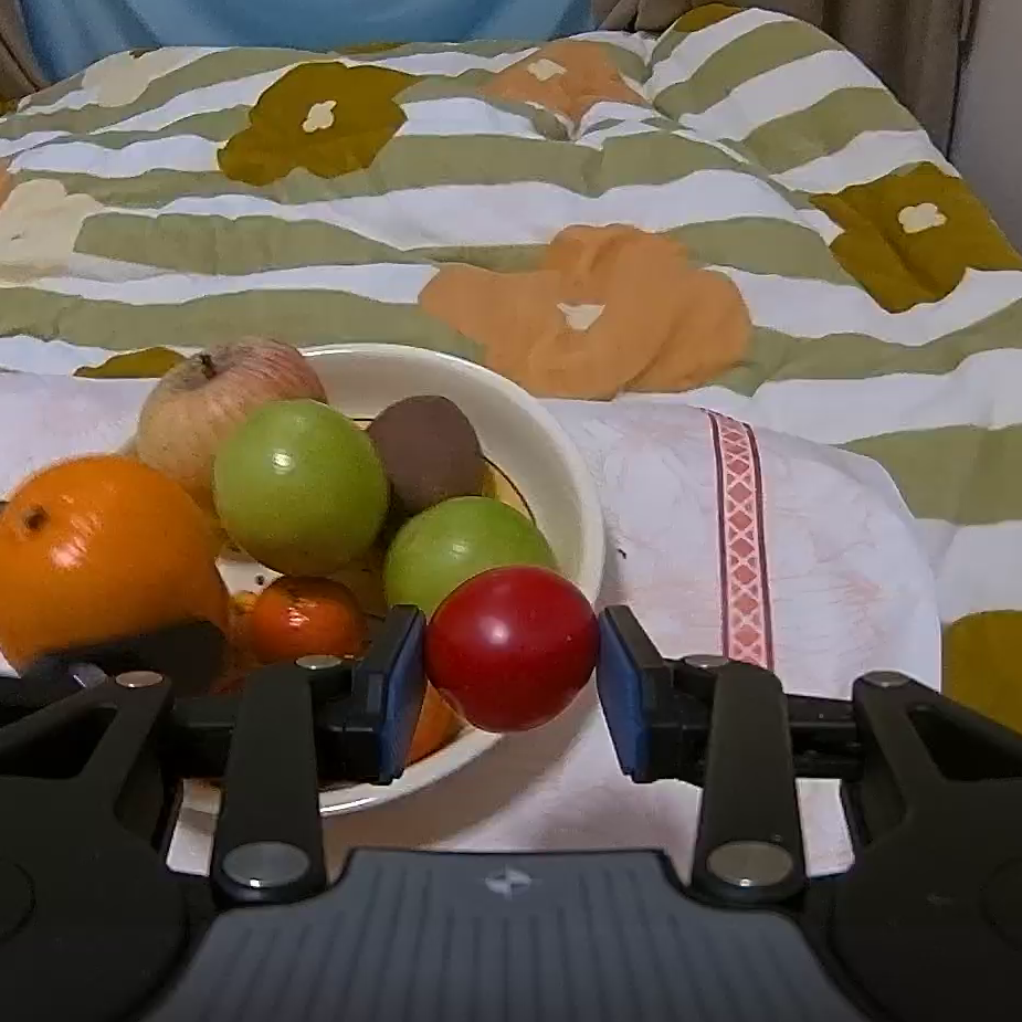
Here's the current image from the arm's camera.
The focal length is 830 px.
[request] If someone denied that the small red tomato seen at (514, 640) is nearer the camera than the green apple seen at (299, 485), would they be right or wrong?
[reply] wrong
[request] Approaching the small red tomato seen at (514, 640) to sweep it over to the green apple: come at it from the left or right, in camera terms?
[reply] right
[request] Should a gripper that must stay clear of the small red tomato seen at (514, 640) avoid moving left from the green apple, as seen by the camera?
[reply] no
[request] Trimming the image upward from its lower edge, which of the small red tomato seen at (514, 640) or the green apple is the last to be trimmed off?
[reply] the green apple
[request] Suppose a life-size photo of the small red tomato seen at (514, 640) is scaled to the real-world size of the green apple. Does it get reduced?
[reply] no
[request] In a nearest-first ordering of the green apple and the small red tomato seen at (514, 640) by distance from the camera, would placing the small red tomato seen at (514, 640) first be correct or wrong?
[reply] correct
